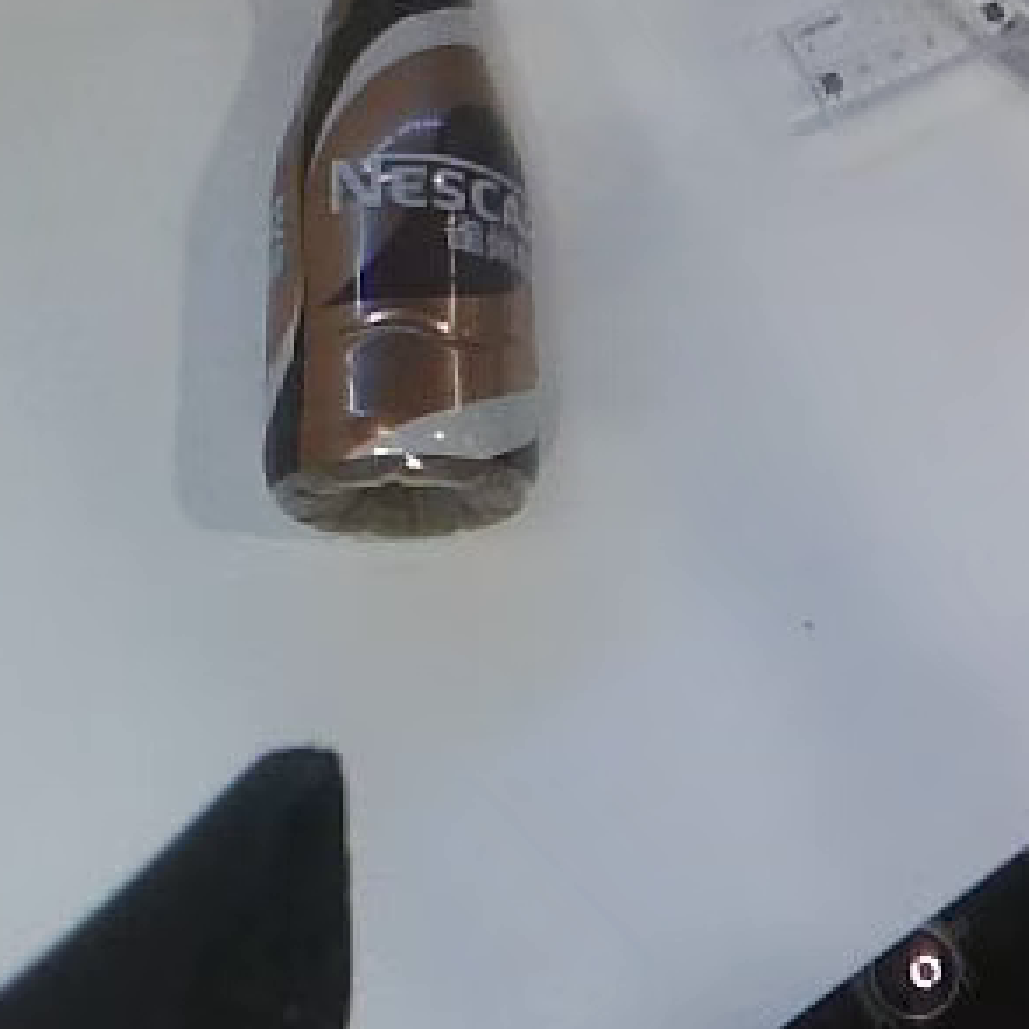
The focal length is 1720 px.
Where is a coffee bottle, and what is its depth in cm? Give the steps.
Pixel: (407, 411)
Edges: (277, 172), (522, 178)
Size in pixels = √((522 - 277)² + (178 - 172)²) = 245 px
Physical size ≈ 5.3 cm
Distance = focal length × physical size / size in pixels = 1720 × 5.3 / 245 = 37.2 cm
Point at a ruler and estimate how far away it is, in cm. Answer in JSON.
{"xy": [866, 50], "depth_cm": 44.3}
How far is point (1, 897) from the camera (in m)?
0.360
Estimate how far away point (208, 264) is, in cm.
40.6
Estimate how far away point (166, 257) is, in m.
0.404
